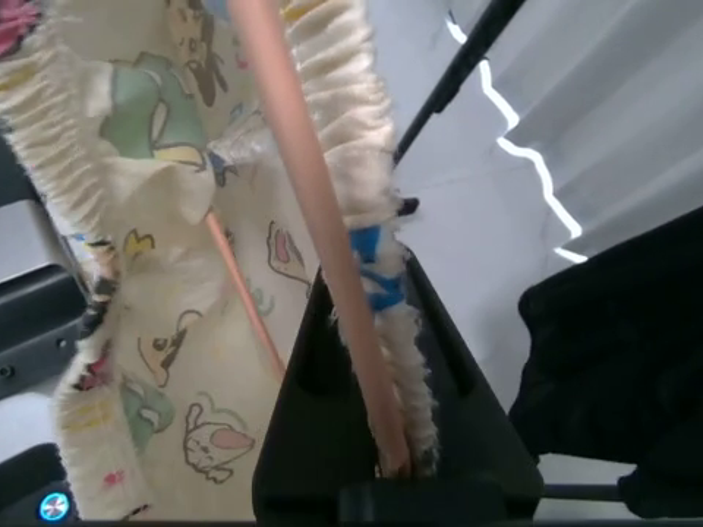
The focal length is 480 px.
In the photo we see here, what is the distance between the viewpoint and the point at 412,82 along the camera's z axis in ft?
5.204

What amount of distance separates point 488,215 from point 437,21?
795mm

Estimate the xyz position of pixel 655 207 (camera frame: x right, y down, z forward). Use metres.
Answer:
(0.813, -0.152, 1.303)

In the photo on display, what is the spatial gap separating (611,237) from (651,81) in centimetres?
42.8

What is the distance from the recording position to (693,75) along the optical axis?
1.176 meters

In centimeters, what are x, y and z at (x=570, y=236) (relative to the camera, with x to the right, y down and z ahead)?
(69.3, -8.7, 153.7)

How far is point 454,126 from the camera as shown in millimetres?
1572

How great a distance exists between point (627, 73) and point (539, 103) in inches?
9.93

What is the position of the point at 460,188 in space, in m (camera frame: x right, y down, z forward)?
(0.334, -0.234, 1.482)

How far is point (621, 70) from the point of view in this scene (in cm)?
132.1

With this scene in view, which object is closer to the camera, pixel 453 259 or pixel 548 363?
pixel 548 363

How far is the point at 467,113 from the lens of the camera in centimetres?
161.1

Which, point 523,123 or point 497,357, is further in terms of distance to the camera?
point 523,123

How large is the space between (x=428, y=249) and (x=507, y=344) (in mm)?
339

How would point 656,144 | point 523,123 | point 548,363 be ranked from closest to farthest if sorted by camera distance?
point 548,363, point 656,144, point 523,123

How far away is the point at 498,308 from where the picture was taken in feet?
4.464

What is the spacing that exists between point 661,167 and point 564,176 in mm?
296

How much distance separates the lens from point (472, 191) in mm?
1494

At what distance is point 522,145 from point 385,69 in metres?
0.523

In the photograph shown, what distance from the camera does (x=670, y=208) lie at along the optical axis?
1.270 meters

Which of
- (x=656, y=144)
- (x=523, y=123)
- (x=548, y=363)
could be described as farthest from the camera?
(x=523, y=123)

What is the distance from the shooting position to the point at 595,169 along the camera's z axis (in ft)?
4.778
